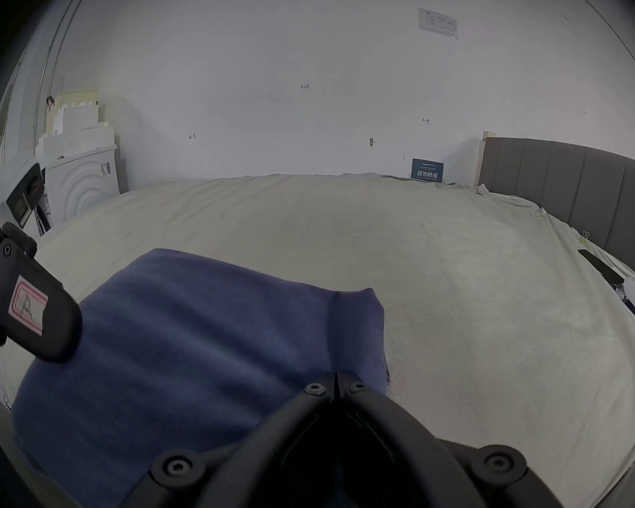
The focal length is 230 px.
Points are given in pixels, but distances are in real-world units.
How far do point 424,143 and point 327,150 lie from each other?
499 mm

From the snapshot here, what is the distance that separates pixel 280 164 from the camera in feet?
3.67

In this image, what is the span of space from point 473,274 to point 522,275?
9.1 centimetres

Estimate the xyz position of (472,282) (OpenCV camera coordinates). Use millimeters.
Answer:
(170, 28, 209)

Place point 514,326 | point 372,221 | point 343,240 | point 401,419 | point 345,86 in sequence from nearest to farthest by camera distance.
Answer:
point 401,419 → point 514,326 → point 343,240 → point 372,221 → point 345,86

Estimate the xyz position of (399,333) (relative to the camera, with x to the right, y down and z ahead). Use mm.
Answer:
(61, 59, 154)

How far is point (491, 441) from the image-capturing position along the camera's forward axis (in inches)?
2.74

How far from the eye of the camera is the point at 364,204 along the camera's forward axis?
45.9 cm

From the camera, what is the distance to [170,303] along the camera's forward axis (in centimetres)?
14.0

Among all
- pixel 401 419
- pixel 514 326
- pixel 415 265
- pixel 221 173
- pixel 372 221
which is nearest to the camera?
pixel 401 419

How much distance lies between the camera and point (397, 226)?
34.7 centimetres

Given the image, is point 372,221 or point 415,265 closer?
point 415,265

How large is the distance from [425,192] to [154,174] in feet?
5.01

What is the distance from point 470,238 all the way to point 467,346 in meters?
0.24

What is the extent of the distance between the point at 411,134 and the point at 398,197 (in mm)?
706

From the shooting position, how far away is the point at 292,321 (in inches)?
5.71

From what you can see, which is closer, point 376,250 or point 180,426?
point 180,426

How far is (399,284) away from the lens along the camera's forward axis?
210mm

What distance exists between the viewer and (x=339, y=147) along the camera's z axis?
1.06m

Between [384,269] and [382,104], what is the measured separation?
1.07 metres

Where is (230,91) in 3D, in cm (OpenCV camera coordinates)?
(-47.7, -86.7, 95.9)

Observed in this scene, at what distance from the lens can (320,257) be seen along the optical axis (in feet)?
0.85
